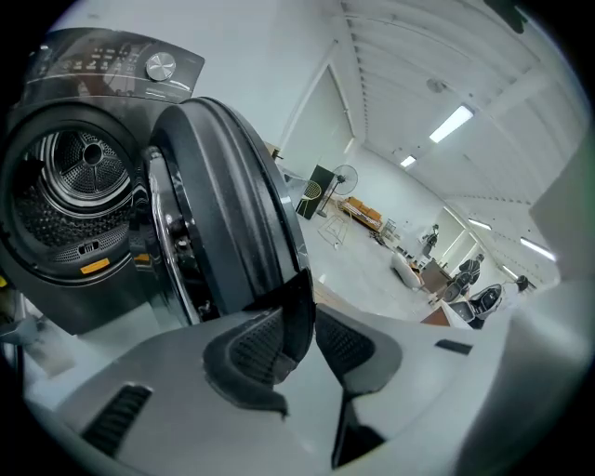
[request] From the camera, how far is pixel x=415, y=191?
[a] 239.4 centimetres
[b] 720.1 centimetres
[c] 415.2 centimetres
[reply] c
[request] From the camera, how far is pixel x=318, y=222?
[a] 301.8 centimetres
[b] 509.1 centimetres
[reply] a
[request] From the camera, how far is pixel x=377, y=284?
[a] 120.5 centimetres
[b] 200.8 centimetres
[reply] b
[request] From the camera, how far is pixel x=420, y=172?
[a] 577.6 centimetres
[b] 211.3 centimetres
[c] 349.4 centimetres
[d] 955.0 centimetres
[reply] c
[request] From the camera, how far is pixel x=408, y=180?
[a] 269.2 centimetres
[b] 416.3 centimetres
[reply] b
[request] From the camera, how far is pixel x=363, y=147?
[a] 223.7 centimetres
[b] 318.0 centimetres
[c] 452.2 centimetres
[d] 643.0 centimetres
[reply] c
